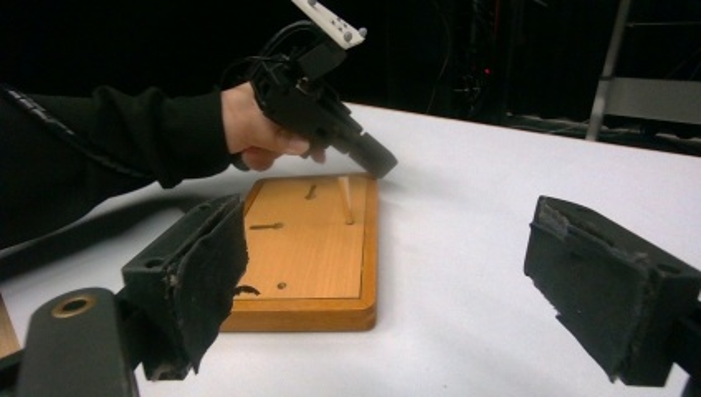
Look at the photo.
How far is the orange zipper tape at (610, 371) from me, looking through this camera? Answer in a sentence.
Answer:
I can't tell, because I don't see any orange zipper tape.
thin pale peg visible? Write 1 for yes and 0 for no.
Answer:
1
